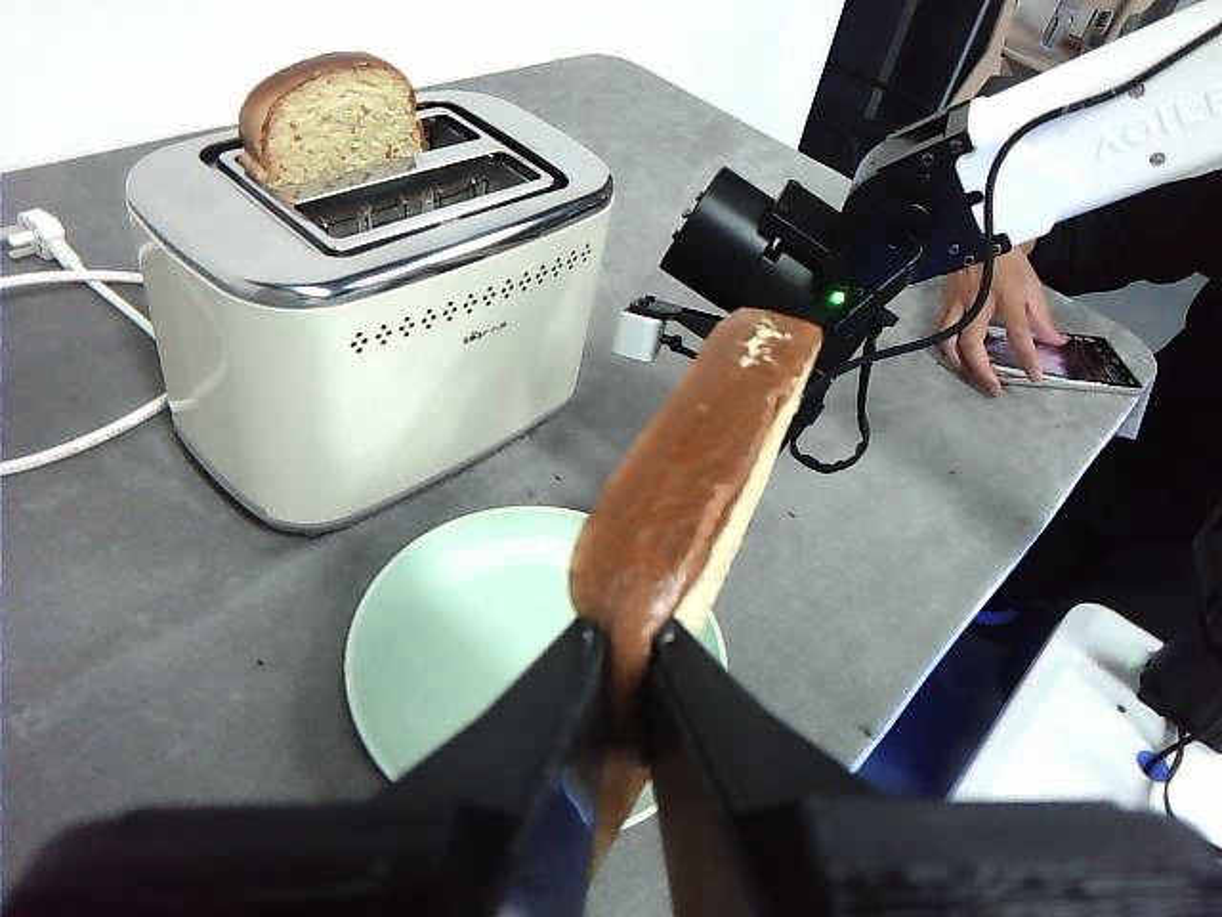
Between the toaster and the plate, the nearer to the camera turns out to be the toaster.
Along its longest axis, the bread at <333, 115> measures ten centimetres.
